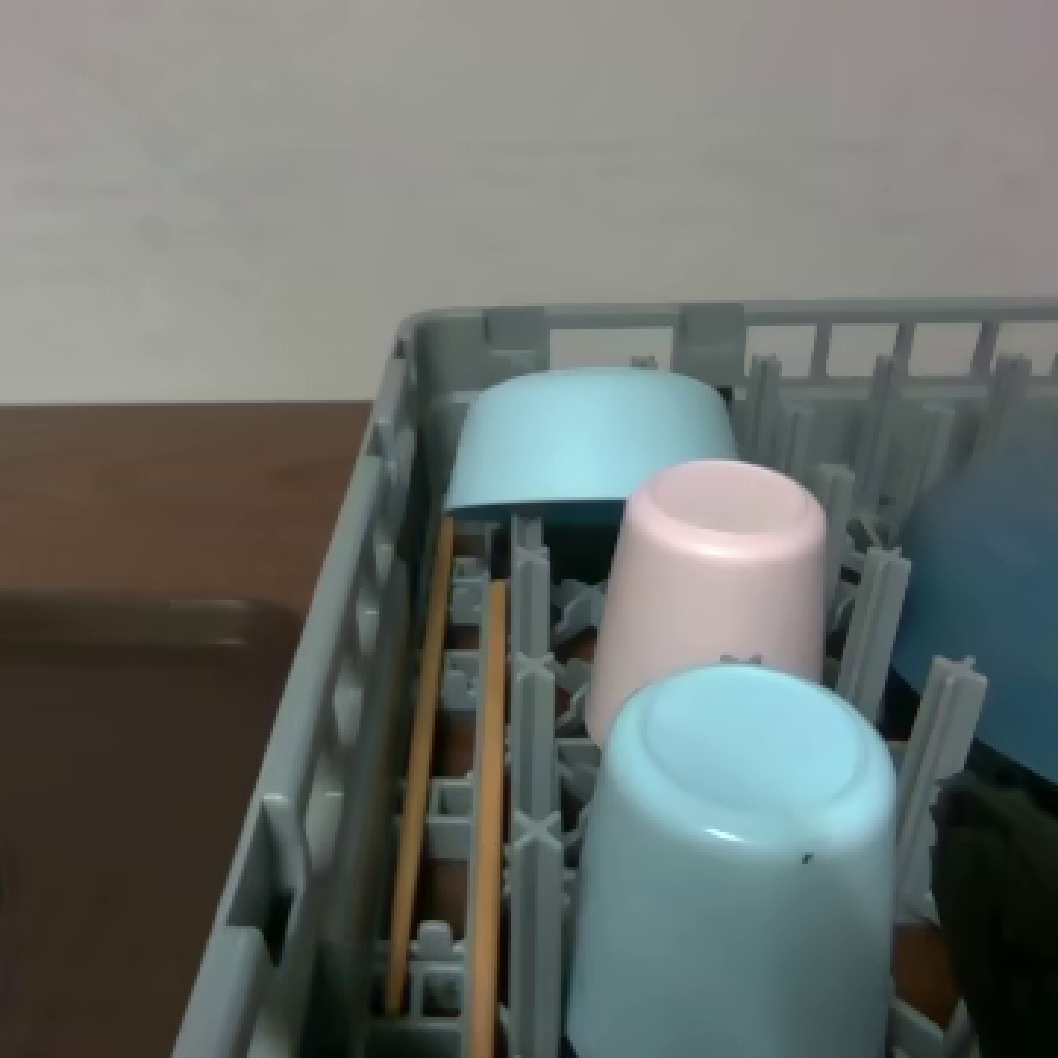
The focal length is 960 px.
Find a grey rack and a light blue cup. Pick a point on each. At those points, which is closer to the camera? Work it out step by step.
Grey rack: at (868, 436), depth ≈ 44.2 cm
Light blue cup: at (736, 897), depth ≈ 17.5 cm
Comparison: 17.5 < 44.2
Closer to the camera: light blue cup
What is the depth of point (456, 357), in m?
0.467
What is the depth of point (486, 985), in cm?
24.6
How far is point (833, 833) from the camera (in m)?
0.173
